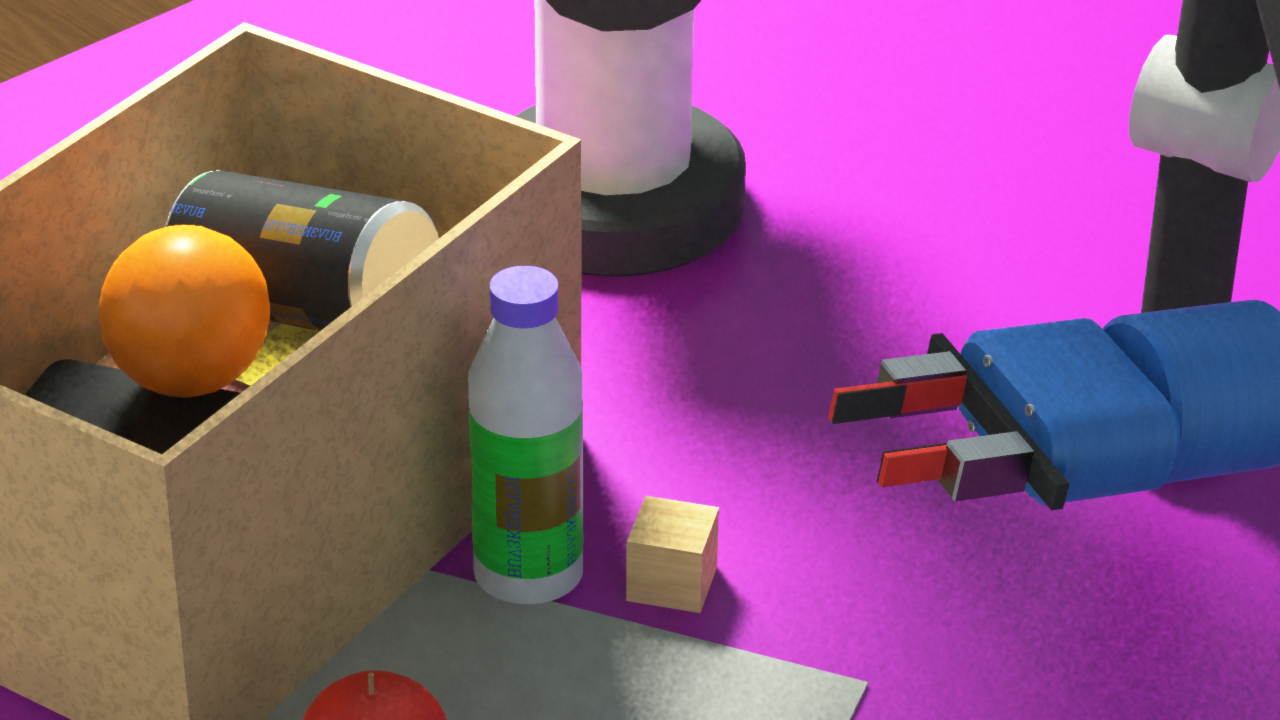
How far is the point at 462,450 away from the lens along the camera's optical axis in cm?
145.0

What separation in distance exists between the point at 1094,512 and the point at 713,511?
194 mm

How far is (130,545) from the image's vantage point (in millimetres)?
1284

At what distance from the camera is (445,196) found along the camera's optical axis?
59.49 inches

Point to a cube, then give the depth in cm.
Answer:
(672, 554), 142.4 cm

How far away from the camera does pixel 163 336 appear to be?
4.483 feet

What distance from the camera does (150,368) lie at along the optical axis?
54.19 inches

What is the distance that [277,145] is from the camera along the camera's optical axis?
61.42 inches

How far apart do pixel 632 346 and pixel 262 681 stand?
33.2cm

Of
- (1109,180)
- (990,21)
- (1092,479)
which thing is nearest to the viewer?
(1092,479)

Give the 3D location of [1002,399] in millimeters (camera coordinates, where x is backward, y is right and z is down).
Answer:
(-1204, 140, 15)

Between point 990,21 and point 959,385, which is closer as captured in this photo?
point 959,385

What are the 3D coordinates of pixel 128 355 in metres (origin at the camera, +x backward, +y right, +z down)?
(-1.378, -0.226, -0.002)

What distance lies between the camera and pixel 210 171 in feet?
4.857

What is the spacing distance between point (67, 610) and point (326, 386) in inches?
5.78

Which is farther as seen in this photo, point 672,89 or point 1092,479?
point 672,89

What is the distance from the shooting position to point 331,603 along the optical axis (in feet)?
4.570

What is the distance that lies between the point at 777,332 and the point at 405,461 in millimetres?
286
